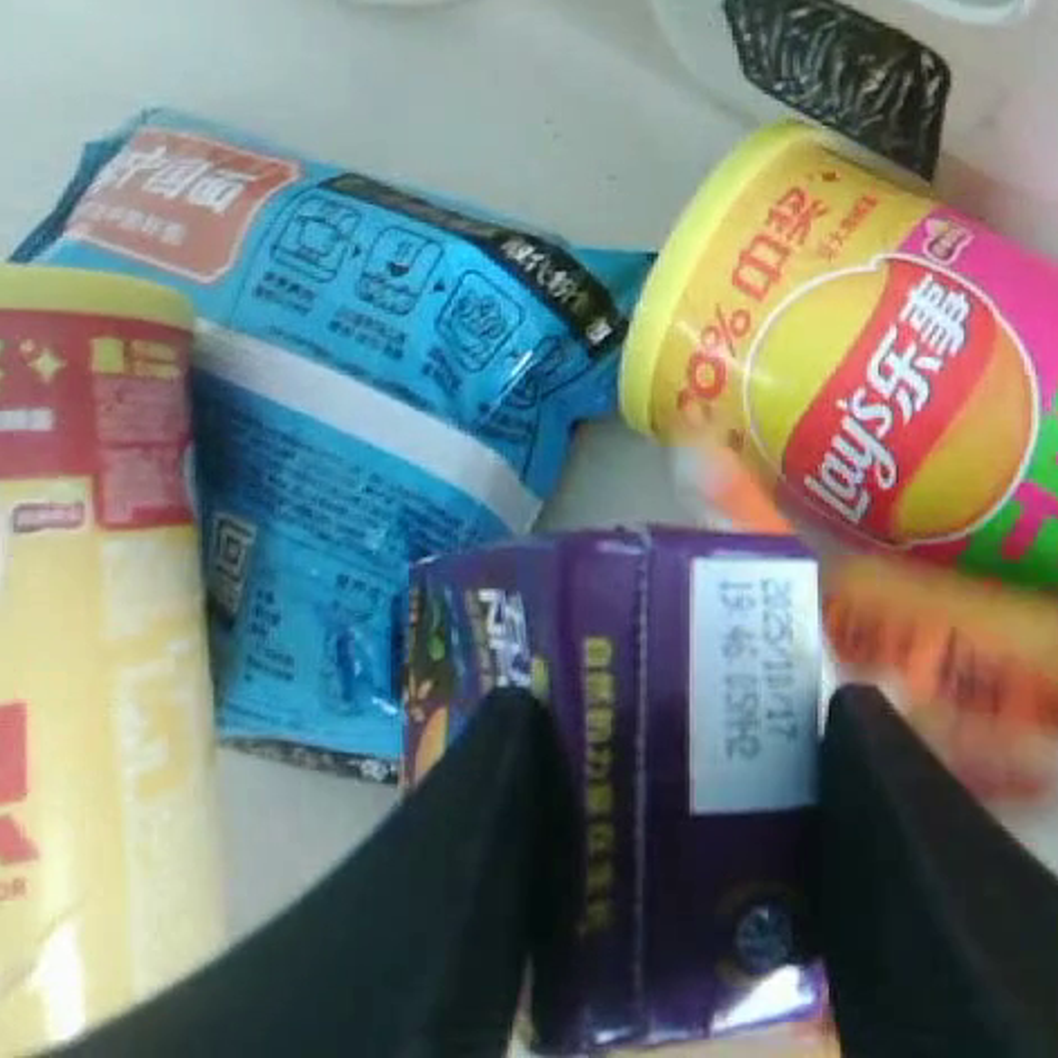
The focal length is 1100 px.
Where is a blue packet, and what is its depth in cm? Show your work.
Pixel: (405, 349)
Edges: (213, 669), (360, 176)
Span in the image = √((360 − 213)² + (669 − 176)²) = 514 px
Actual span ≈ 11.1 cm
Depth = focal length × actual span ÷ span in the image = 1100 × 11.1 ÷ 514 = 23.8 cm
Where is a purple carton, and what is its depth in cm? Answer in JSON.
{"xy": [668, 643], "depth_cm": 10.0}
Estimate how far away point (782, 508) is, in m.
0.197
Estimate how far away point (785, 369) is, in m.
0.189
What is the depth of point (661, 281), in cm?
19.5
